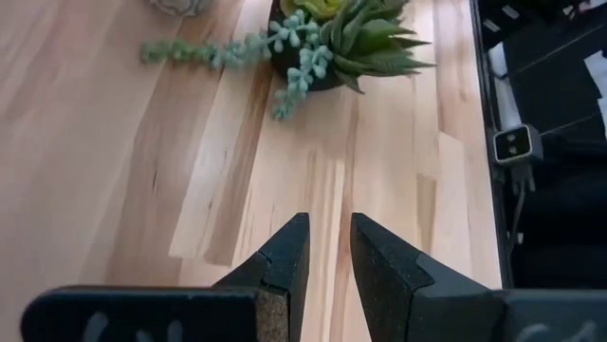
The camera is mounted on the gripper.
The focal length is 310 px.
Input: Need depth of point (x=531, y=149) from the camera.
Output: 14.7 inches.
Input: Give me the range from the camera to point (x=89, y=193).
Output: 7.6 inches.
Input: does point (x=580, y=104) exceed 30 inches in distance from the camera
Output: Yes.
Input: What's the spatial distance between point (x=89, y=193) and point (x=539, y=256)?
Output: 19.2 inches.
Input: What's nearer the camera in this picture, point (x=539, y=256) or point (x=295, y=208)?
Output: Point (x=295, y=208).
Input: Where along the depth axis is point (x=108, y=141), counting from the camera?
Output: 8.1 inches.
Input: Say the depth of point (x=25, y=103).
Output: 7.5 inches.
